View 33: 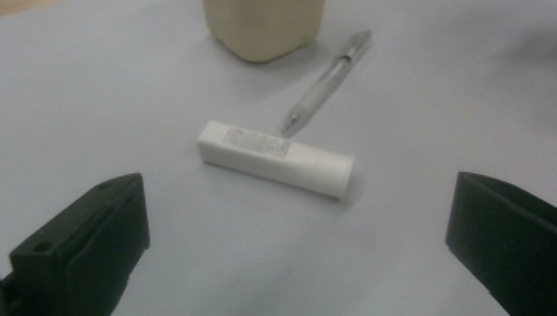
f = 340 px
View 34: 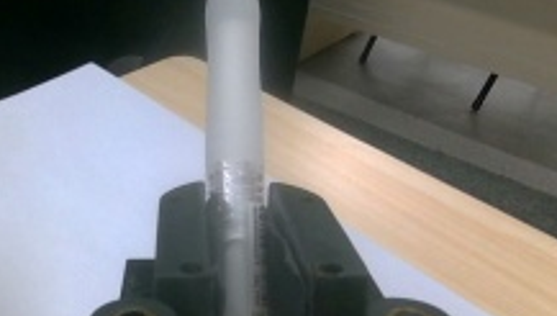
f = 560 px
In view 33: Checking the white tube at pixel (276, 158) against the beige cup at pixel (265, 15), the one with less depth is the white tube.
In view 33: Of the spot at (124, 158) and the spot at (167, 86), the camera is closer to the spot at (124, 158).
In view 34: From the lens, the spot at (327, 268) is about 74 mm away.
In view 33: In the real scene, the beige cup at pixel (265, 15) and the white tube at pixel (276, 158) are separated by 115 mm, point to point.
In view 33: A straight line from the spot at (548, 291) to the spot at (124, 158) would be 208 mm long.
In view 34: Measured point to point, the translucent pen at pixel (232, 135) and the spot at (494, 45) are 1419 mm apart.
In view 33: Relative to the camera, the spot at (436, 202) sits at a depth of 196 mm.
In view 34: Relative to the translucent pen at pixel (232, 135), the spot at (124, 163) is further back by 273 mm.
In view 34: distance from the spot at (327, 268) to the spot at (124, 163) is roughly 315 mm
